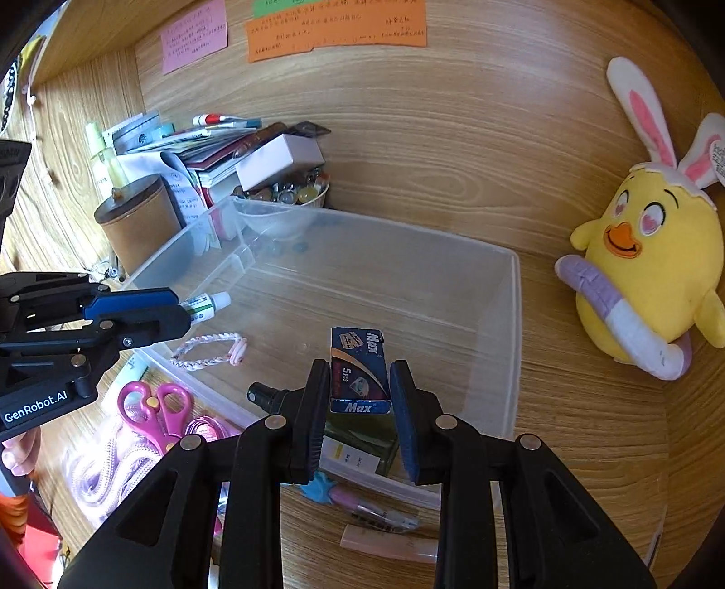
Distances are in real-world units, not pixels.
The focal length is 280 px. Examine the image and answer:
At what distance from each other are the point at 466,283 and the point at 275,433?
0.174 meters

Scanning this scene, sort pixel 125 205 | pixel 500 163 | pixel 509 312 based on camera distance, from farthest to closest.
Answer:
pixel 500 163, pixel 125 205, pixel 509 312

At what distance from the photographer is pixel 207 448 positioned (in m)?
0.068

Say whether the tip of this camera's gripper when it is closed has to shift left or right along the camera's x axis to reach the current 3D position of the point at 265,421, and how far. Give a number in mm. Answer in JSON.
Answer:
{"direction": "left", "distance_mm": 29}

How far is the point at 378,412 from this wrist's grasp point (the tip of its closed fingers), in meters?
0.019

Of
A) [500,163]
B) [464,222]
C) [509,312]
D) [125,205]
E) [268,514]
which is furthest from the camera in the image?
[464,222]

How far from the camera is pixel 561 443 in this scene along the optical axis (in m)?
0.141

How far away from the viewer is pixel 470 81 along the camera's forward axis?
0.609 feet

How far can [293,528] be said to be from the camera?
121 millimetres

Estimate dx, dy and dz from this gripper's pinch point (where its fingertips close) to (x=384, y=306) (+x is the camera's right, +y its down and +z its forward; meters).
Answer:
(0.022, -0.032, 0.106)

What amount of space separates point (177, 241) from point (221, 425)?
14.8cm

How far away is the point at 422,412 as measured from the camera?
0.285 feet

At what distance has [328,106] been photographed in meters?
0.252

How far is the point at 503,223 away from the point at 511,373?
0.227 metres

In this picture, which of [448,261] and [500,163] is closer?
[448,261]

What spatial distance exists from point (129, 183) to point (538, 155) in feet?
1.481

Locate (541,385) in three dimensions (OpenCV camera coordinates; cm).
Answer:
(14.2, 6.4, 17.5)

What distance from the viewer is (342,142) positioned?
278 mm

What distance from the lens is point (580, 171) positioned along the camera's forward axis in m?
0.195

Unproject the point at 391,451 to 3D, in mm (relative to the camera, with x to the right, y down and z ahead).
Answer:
(16, 71, 119)

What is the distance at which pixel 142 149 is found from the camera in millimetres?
235

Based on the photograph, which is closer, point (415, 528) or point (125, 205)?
point (415, 528)

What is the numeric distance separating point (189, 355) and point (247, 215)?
5.68 inches

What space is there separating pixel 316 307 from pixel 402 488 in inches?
6.93

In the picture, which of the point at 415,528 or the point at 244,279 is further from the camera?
the point at 244,279

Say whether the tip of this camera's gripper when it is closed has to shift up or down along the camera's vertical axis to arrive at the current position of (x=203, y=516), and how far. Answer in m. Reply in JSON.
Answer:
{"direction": "down", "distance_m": 0.019}

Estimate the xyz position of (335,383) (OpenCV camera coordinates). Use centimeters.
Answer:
(-1.0, 3.6, 12.1)
